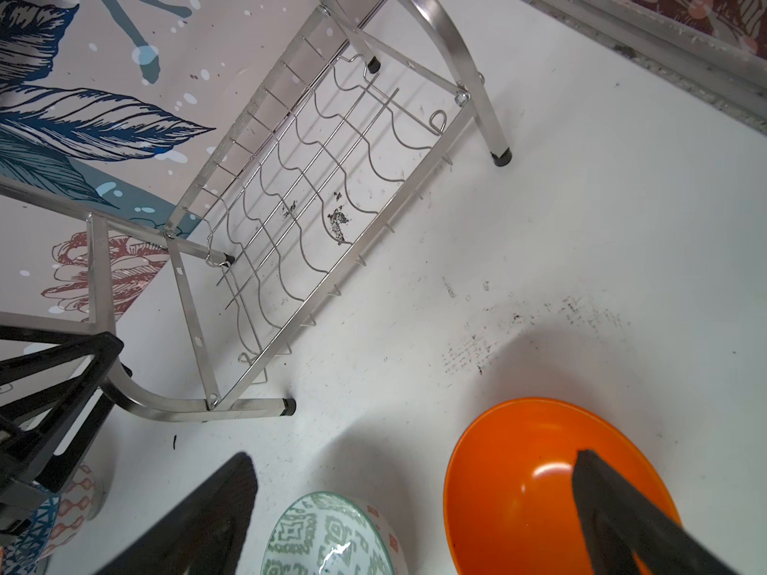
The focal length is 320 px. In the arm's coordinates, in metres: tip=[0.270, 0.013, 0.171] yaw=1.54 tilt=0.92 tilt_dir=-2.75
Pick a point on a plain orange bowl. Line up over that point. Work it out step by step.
Plain orange bowl: pixel (513, 530)
Spot straight below the gripper: (507, 435)
Offset right in the image ~ -0.007 m
Offset up in the image ~ -0.053 m
Image right, in the arm's axes = (cos(yaw), sin(yaw)) = (cos(1.54), sin(1.54)) = (0.031, 1.000)
Image up, in the arm's axes = (-sin(yaw), cos(yaw)) = (-1.000, 0.031)
Move = offset right * image right + offset up * image up = -0.007 * (0.031, 1.000) + (-0.053) * (-1.000, 0.031) = (0.053, -0.009) m
New position = tip + move = (0.270, 0.013) + (0.053, -0.009) = (0.323, 0.004) m
Distance to move = sqrt(0.053**2 + (-0.009)**2) = 0.054 m
Lined up before the move (within 0.02 m)? 0.054 >= 0.02, so no
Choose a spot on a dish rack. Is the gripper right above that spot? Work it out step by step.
Dish rack: pixel (350, 122)
Spot straight below the gripper: (507, 435)
Offset right in the image ~ -0.168 m
Offset up in the image ~ 0.329 m
Image right, in the arm's axes = (cos(yaw), sin(yaw)) = (cos(1.54), sin(1.54)) = (0.031, 1.000)
Image up, in the arm's axes = (-sin(yaw), cos(yaw)) = (-1.000, 0.031)
Move = offset right * image right + offset up * image up = -0.168 * (0.031, 1.000) + 0.329 * (-1.000, 0.031) = (-0.334, -0.158) m
New position = tip + move = (0.270, 0.013) + (-0.334, -0.158) = (-0.064, -0.145) m
Distance to move = sqrt((-0.334)**2 + (-0.158)**2) = 0.369 m
Lined up (within 0.02 m)? 0.369 >= 0.02, so no
